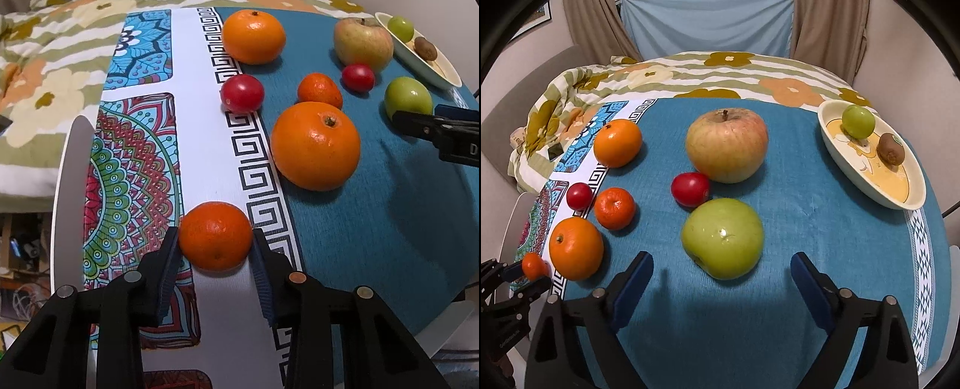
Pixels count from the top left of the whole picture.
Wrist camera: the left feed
How far into the scene is the small mandarin @ x=216, y=236, counting from the camera? In centimetres, please. Answer: 10.3 centimeters.
How much larger is the depth of pixel x=322, y=77 than that of pixel x=221, y=238? In centimetres, please. Answer: 4.9 centimeters.
Camera-to-pixel x=304, y=228 range? In centimetres, please. Answer: 14.1 centimeters.
Let me check the distance from pixel x=304, y=228 to the small mandarin @ x=216, y=236. In centimetres, please. Answer: 6.3 centimeters.
what is distance of pixel x=108, y=28 to the camera
In centimetres, please. Answer: 51.2 centimeters.
Report the depth value at pixel x=308, y=10. In centimetres, please. Answer: 64.0 centimeters.
Depth reading at pixel x=161, y=368? In centimetres, please. Answer: 9.6 centimeters.
Using depth, how far is pixel x=220, y=270 from pixel x=108, y=28? In centimetres, please. Answer: 81.0 centimeters.
